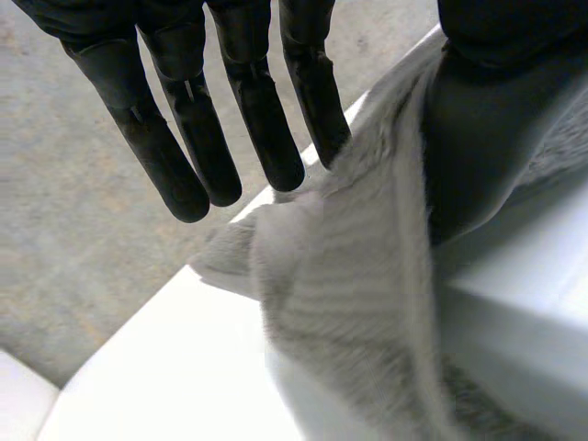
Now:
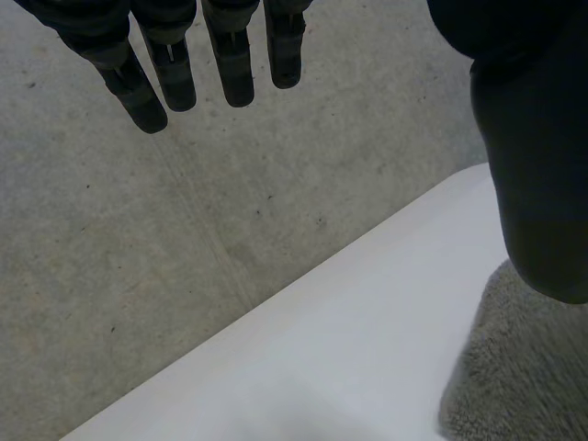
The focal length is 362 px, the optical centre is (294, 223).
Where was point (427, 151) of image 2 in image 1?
out of view
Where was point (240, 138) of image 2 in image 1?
out of view
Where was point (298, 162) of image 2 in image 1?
out of view
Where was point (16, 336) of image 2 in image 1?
[104, 198]
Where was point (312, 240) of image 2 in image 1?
[356, 64]
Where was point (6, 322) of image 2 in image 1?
[92, 187]
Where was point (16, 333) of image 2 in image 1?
[103, 195]
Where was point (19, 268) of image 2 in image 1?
[84, 135]
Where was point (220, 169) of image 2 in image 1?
out of view
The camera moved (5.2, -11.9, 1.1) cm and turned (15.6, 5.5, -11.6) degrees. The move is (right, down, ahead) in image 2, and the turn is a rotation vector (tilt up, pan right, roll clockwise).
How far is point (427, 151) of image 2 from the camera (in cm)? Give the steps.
Same point in image 1: out of view, so can't triangulate
Depth ≈ 89.8 cm
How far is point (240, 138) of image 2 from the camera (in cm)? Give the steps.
Same point in image 1: out of view, so can't triangulate
Depth ≈ 68.5 cm
